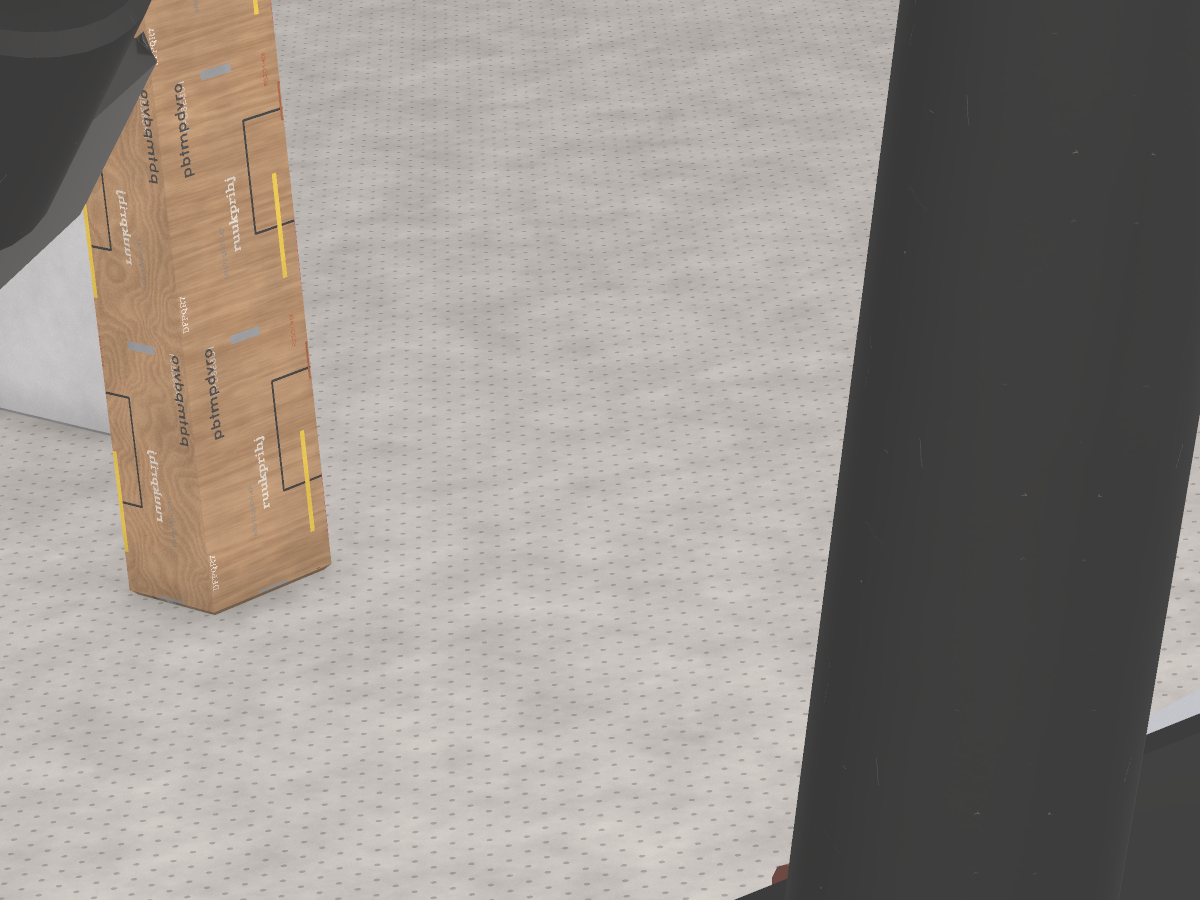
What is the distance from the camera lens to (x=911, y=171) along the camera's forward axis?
0.627 m

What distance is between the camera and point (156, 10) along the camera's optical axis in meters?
3.153

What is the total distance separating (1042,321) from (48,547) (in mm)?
2873

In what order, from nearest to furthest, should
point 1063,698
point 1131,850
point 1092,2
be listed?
1. point 1092,2
2. point 1063,698
3. point 1131,850

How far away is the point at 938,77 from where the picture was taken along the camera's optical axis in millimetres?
619

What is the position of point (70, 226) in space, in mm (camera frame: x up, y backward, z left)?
(175, -3655, 414)

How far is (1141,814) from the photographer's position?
1.028m

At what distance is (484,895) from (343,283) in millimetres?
1351

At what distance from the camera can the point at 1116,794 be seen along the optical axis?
2.193 feet

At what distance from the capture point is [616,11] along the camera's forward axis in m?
4.968

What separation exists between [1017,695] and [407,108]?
13.171ft

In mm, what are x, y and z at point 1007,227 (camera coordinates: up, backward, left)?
(30, -619, -54)

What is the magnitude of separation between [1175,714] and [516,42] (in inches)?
139.85

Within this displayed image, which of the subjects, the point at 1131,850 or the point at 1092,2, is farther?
the point at 1131,850

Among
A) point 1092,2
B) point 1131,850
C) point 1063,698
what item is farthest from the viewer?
point 1131,850

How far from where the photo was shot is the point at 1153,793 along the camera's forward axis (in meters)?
1.029

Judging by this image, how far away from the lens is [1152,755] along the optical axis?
40.41 inches

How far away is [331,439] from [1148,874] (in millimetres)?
2637

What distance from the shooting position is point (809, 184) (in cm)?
424.4

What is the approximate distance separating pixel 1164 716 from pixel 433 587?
77.29 inches

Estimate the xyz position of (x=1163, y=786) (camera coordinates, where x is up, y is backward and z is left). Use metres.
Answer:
(-0.074, -1.031, -0.124)

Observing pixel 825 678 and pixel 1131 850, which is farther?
pixel 1131 850

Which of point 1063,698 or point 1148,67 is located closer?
point 1148,67
